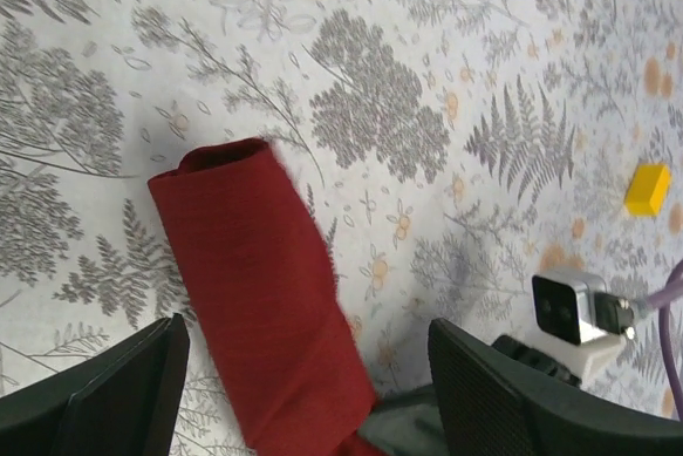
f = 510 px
Input: side-to-side offset of the red cloth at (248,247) from fingertips
Answer in centimeters.
Output: 2.7 to the left
Input: Report the distance the red cloth lies ahead of the fingertips along the gripper's heading. Answer in centimeters.
Output: 7.2
